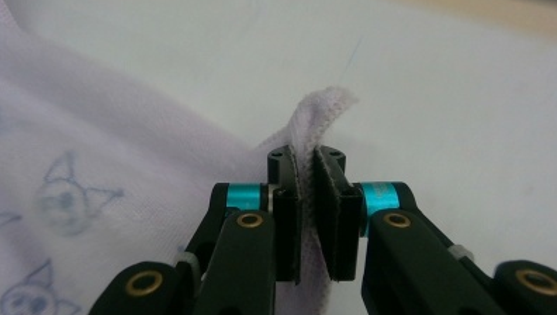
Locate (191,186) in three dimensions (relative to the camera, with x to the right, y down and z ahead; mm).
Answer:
(-34, 11, 118)

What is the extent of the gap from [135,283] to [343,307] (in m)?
0.066

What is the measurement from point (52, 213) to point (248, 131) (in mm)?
89

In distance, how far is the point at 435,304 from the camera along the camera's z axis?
49 mm

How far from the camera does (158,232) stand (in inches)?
4.10

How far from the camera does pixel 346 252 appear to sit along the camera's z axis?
0.260ft

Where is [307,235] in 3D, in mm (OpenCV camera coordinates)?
(9, 24, 94)

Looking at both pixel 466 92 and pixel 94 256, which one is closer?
pixel 94 256

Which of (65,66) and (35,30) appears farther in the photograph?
(35,30)

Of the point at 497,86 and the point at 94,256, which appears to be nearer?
the point at 94,256

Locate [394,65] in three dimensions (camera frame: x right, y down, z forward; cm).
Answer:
(6.7, -5.4, 18.0)

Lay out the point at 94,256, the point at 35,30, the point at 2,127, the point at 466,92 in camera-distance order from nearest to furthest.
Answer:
the point at 94,256 < the point at 2,127 < the point at 466,92 < the point at 35,30

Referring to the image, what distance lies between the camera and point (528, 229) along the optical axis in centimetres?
13.0

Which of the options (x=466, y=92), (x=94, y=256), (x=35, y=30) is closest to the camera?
(x=94, y=256)

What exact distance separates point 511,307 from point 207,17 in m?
0.211

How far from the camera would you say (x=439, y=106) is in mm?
164

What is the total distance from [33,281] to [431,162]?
164mm

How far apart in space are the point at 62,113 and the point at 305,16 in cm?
15.4

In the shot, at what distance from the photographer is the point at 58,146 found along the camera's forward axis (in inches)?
5.10

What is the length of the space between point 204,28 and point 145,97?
76mm

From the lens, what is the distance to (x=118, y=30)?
0.199 metres

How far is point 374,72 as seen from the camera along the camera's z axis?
17.7cm

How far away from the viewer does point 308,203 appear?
96 millimetres
